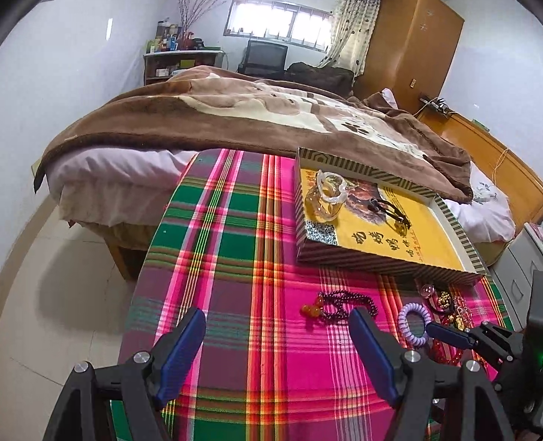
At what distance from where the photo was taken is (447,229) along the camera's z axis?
0.367 meters

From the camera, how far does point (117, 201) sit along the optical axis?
41.2 centimetres

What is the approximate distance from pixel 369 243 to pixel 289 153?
0.317 metres

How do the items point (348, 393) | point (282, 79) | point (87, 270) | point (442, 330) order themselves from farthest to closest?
point (282, 79) → point (87, 270) → point (442, 330) → point (348, 393)

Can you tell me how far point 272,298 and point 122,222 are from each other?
415mm

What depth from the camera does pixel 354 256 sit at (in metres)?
0.228

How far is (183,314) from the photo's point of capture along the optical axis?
0.173 m

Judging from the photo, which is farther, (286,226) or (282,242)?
(286,226)

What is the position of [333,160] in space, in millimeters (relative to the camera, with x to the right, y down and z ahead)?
(111, -111, 403)

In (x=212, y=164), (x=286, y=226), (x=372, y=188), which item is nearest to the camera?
(x=286, y=226)

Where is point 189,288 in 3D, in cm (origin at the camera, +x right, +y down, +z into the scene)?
(-7.5, 6.0, 19.3)

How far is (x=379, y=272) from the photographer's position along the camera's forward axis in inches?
9.67

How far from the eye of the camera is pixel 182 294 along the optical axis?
0.187m

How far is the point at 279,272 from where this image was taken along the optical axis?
226 mm

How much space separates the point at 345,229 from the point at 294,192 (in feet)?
0.314

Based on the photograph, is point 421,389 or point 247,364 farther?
point 247,364

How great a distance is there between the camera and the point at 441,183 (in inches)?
30.33

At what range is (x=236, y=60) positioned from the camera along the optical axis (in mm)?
2050

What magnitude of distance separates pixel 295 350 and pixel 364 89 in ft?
8.531

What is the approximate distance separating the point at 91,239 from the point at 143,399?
104.8cm

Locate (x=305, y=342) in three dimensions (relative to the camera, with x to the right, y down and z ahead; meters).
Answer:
(0.029, 0.103, 0.174)

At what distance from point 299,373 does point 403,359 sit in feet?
0.383

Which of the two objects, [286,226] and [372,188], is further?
[372,188]
